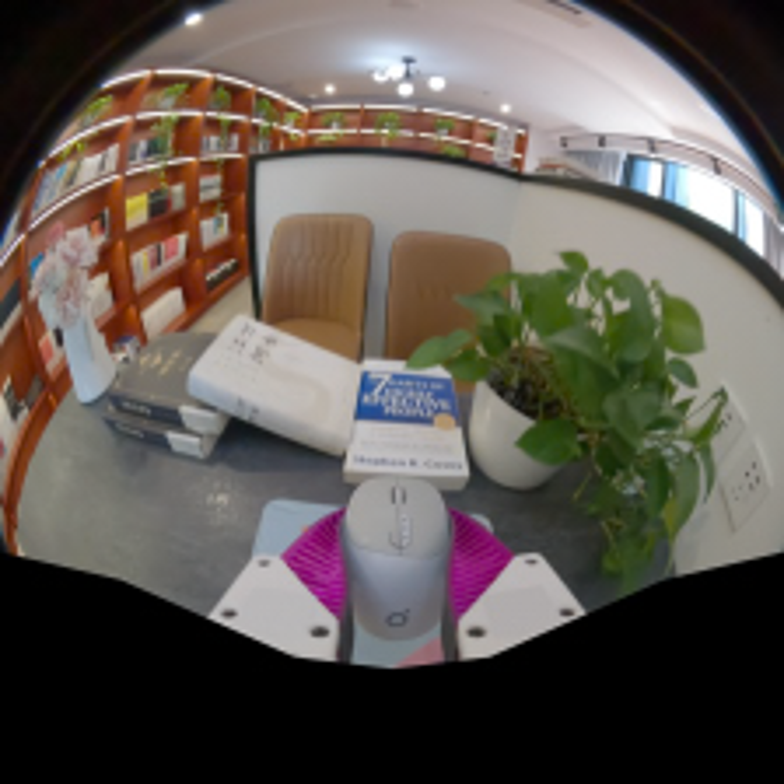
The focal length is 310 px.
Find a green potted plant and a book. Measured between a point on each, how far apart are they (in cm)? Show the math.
Green potted plant: pixel (593, 369), depth ≈ 14.2 cm
Book: pixel (407, 421), depth ≈ 38.5 cm
Difference across the image ≈ 10.4 cm
Depth difference = 38.5 − 14.2 = 24.3 cm
Distance = √(difference across the image² + depth difference²) = √(10.4² + 24.3²) = 26.4 cm
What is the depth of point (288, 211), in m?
1.075
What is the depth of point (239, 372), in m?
0.334
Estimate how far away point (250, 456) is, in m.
0.351
